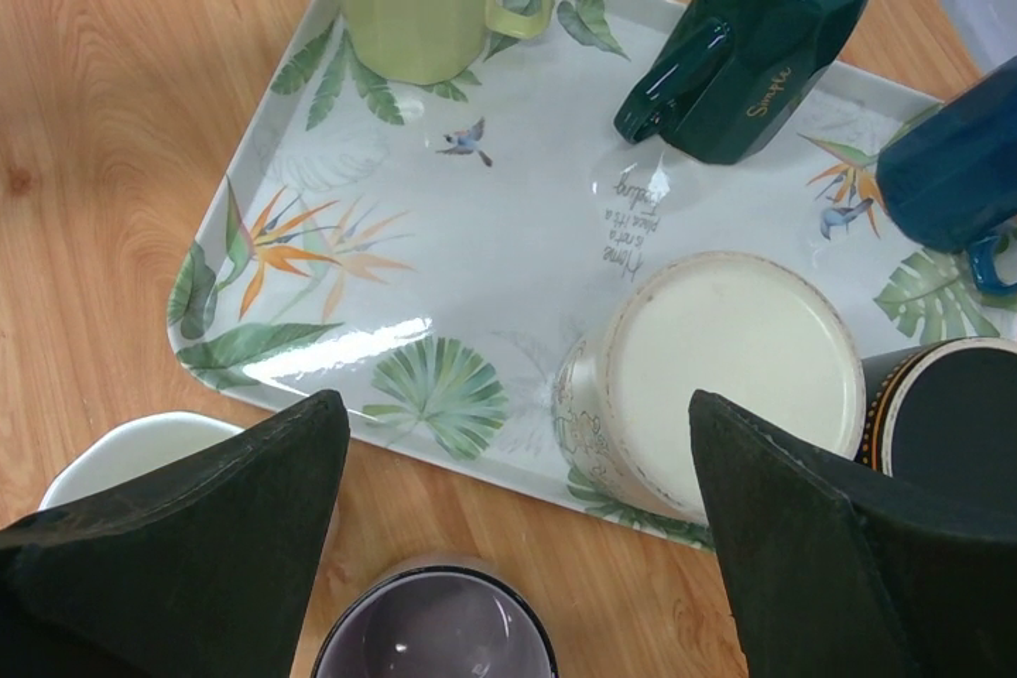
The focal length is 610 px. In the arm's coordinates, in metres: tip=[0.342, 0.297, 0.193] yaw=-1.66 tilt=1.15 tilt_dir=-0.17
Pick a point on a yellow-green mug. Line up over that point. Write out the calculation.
Yellow-green mug: pixel (415, 36)
Where the gripper would land: (463, 456)
Offset right in the picture ≈ -0.032 m
Offset up in the picture ≈ 0.223 m
Picture right, in the arm's axes = (cos(yaw), sin(yaw)) = (cos(-1.66), sin(-1.66)) = (-0.089, -0.996)
Picture up, in the arm's axes = (-sin(yaw), cos(yaw)) = (0.996, -0.089)
Move = offset right × picture right + offset up × picture up = -0.032 × (-0.089, -0.996) + 0.223 × (0.996, -0.089) = (0.225, 0.012) m
Goal = tip + move = (0.342, 0.297) + (0.225, 0.012) = (0.567, 0.309) m
Distance to move = √(0.225² + 0.012²) = 0.225 m
Already lined up (within 0.02 m)? 0.225 ≥ 0.02, so no
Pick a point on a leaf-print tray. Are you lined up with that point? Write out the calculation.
Leaf-print tray: pixel (444, 218)
Where the gripper would land: (463, 456)
Offset right in the picture ≈ -0.014 m
Offset up in the picture ≈ 0.130 m
Picture right, in the arm's axes = (cos(yaw), sin(yaw)) = (cos(-1.66), sin(-1.66)) = (-0.089, -0.996)
Picture up, in the arm's axes = (-sin(yaw), cos(yaw)) = (0.996, -0.089)
Move = offset right × picture right + offset up × picture up = -0.014 × (-0.089, -0.996) + 0.130 × (0.996, -0.089) = (0.131, 0.002) m
Goal = tip + move = (0.342, 0.297) + (0.131, 0.002) = (0.473, 0.299) m
Distance to move = √(0.131² + 0.002²) = 0.131 m
Lined up (within 0.02 m)? 0.131 ≥ 0.02, so no
